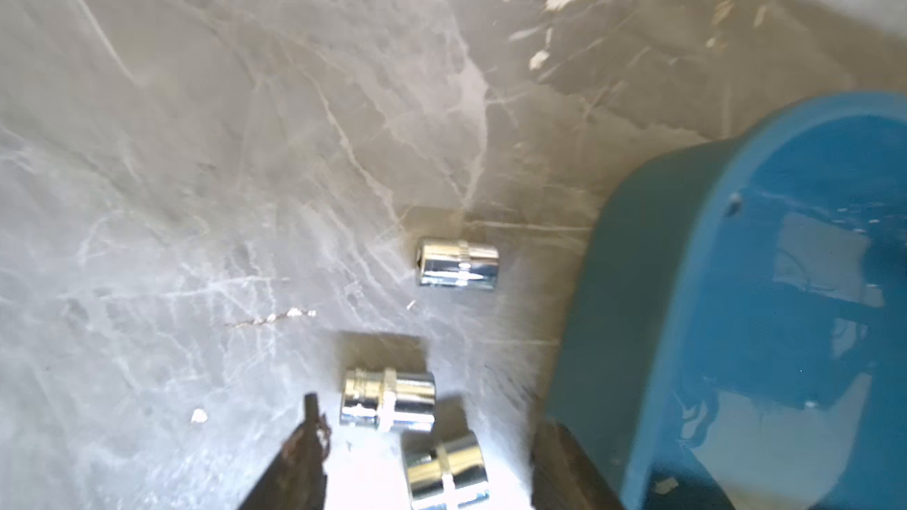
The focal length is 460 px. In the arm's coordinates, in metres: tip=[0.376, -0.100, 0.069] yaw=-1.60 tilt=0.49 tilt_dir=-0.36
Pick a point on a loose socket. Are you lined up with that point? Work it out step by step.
Loose socket: at (447, 474)
Going straight down, the gripper lands at: (391, 347)
Gap right in the image ≈ 0.016 m
Gap up in the image ≈ -0.035 m
Image right, in the arm's axes = (cos(yaw), sin(yaw)) = (cos(-1.60), sin(-1.60)) = (-0.029, -1.000)
Image up, in the arm's axes = (-sin(yaw), cos(yaw)) = (1.000, -0.029)
Move = gap right * image right + gap up * image up = 0.016 * (-0.029, -1.000) + (-0.035) * (1.000, -0.029) = (-0.035, -0.015) m
Target = tip + move = (0.376, -0.100) + (-0.035, -0.015) = (0.341, -0.115) m
Length of the move = sqrt((-0.035)^2 + (-0.015)^2) = 0.038 m
Lined up (within 0.02 m)? 0.038 >= 0.02, so no
